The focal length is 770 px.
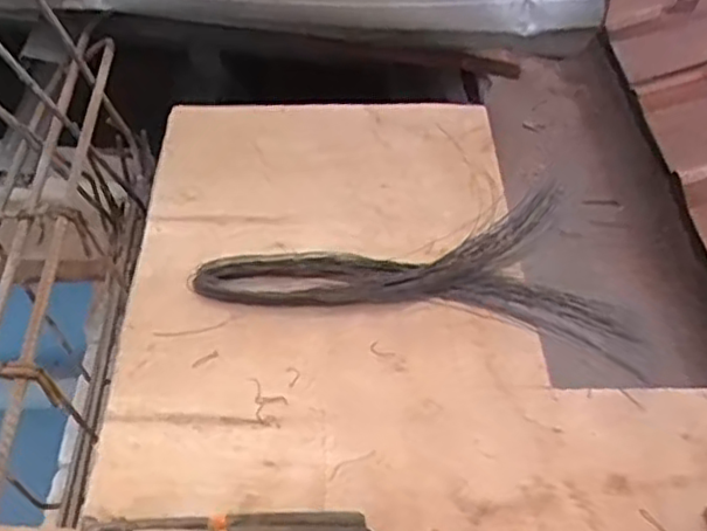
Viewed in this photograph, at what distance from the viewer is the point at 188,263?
2.717 ft

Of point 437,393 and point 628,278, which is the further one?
point 628,278

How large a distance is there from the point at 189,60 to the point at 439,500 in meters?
1.480

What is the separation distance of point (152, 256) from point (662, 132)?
3.511 ft

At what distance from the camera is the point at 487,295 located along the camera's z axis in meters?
0.812

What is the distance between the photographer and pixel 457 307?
0.800 m

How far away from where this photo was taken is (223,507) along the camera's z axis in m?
0.651

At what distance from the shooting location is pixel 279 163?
0.949 m

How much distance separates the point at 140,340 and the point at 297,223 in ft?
0.742

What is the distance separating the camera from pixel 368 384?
2.415ft

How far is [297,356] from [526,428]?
22.6cm

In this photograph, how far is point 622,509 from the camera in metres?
0.660

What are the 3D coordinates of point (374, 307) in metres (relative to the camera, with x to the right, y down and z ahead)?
(0.021, 0.042, 0.787)

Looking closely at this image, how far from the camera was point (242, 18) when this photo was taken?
1.067 meters

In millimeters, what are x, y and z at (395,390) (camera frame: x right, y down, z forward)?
(40, 118, 732)

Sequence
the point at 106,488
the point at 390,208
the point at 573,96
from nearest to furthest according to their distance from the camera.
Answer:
the point at 106,488 → the point at 390,208 → the point at 573,96

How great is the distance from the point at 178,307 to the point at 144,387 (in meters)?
0.096

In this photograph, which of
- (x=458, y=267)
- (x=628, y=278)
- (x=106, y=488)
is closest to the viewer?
(x=106, y=488)

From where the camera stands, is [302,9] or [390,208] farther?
[302,9]

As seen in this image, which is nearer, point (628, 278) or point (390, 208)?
point (390, 208)

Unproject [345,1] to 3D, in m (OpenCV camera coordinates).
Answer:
(-0.011, -0.366, 1.074)

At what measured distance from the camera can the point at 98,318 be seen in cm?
116.4

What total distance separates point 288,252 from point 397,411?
230mm
